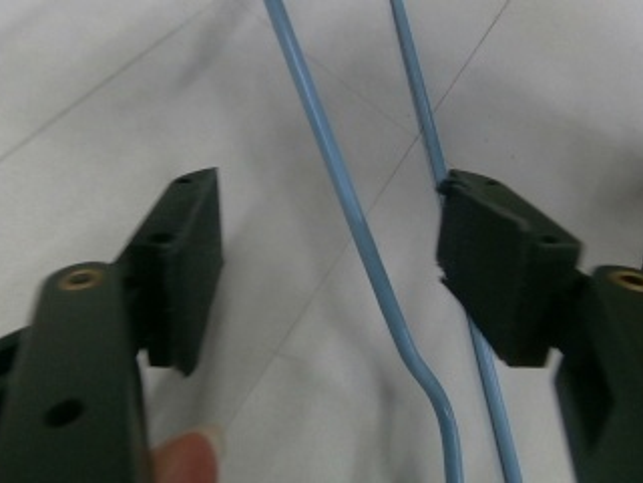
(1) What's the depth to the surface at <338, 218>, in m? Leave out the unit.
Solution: 0.146
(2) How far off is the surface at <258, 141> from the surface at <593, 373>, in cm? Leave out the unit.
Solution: 11.3
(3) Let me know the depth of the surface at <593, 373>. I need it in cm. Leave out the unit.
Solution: 7.2
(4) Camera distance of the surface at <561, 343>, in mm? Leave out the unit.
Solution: 82
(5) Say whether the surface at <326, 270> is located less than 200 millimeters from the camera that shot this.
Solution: Yes.
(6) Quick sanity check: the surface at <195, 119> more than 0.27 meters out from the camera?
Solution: No.
